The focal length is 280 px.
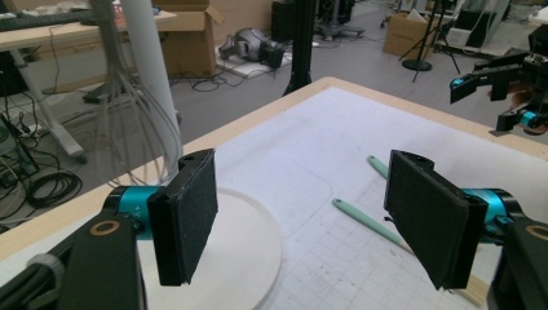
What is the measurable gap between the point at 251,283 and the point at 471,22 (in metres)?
3.656

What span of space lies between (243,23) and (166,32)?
1143 mm

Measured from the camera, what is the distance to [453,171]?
483mm

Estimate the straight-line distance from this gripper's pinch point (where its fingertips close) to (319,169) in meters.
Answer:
0.371

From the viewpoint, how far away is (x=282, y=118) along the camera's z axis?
61.8cm

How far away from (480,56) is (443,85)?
105.9 centimetres

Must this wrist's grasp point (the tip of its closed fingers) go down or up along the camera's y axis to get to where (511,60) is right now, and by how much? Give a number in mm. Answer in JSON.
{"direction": "up", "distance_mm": 128}

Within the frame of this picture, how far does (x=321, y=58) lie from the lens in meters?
2.784

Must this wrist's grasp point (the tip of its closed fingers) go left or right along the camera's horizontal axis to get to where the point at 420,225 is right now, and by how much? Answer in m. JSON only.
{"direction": "right", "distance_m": 0.034}

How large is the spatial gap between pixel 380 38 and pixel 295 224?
3.630 meters

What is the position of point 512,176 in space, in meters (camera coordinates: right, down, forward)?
(0.406, 0.037, 0.474)

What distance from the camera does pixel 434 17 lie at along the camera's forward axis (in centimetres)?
258.9

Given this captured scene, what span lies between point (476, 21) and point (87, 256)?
377.6cm

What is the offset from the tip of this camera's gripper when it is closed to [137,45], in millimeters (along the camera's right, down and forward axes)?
(-103, -82, 76)

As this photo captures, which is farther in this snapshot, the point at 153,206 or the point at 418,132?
the point at 418,132

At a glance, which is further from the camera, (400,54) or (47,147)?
(400,54)

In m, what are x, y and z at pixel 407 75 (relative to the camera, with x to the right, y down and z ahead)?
(1.183, -0.702, 2.473)

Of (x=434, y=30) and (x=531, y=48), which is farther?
(x=434, y=30)

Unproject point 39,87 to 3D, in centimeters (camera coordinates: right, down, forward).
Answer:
(-127.7, -36.7, 151.3)

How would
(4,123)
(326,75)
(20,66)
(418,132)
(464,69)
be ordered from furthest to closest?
(464,69), (326,75), (20,66), (4,123), (418,132)

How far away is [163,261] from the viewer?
0.071 m

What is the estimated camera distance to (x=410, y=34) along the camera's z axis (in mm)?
2731

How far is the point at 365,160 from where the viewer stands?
1.639ft

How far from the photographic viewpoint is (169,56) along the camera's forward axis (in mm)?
2229

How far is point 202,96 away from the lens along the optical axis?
210.3 centimetres

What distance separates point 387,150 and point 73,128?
188.5cm

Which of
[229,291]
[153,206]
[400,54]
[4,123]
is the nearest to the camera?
[153,206]
